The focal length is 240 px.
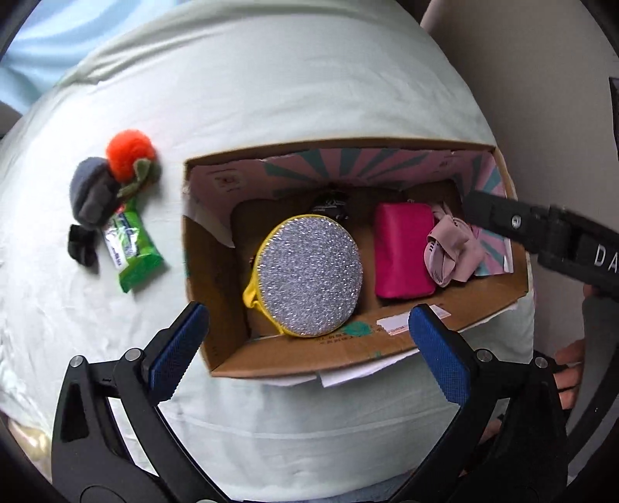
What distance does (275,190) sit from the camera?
0.23 meters

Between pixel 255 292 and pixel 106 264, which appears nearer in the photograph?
pixel 255 292

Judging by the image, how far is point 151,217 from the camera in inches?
10.14

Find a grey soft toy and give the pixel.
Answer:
(93, 194)

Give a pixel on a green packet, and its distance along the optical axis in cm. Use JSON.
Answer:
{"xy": [134, 255], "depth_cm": 22.5}

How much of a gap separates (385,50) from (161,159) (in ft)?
1.35

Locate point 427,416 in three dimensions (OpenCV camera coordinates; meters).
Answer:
(0.169, 0.248, 0.235)

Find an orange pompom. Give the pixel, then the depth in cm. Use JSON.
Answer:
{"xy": [130, 153], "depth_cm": 21.6}

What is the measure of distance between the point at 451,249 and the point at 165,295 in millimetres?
329

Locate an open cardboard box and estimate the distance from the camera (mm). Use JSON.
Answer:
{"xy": [310, 360], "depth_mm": 162}

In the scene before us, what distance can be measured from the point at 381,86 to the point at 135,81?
0.44m

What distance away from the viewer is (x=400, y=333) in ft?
0.58

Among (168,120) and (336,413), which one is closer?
(336,413)

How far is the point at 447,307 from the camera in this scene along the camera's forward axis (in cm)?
19.6

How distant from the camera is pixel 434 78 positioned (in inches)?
11.88

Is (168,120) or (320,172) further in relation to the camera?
(168,120)

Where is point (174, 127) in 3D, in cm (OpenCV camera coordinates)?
(-19.0, -16.4, 27.2)

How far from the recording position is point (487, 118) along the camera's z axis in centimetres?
42.2

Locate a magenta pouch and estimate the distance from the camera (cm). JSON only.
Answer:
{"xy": [404, 250], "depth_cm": 22.0}

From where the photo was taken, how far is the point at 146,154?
0.23 metres

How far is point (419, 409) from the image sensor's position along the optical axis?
0.24 meters

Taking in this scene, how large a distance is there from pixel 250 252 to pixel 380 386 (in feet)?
0.73
